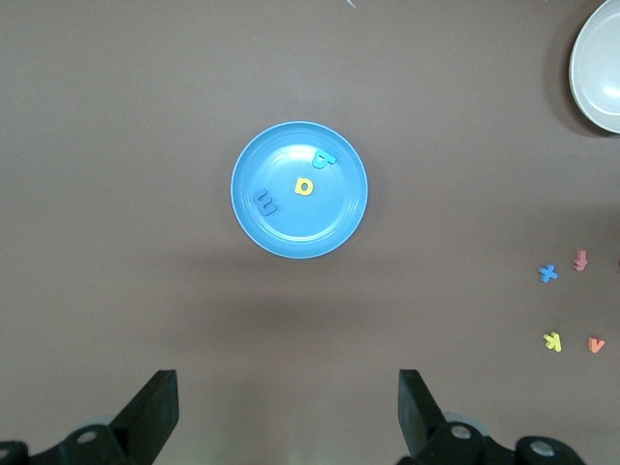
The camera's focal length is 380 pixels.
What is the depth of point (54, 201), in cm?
55.1
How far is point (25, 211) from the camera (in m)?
0.55
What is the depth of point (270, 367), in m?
0.61
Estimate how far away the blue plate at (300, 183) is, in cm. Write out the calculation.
Physical span ≈ 19.7 cm
Opposite edges: (299, 121), (299, 258)
Span in the image = 258 - 121 = 137 px
Depth = focal length × physical span / span in the image = 380 × 19.7 / 137 = 54.6 cm
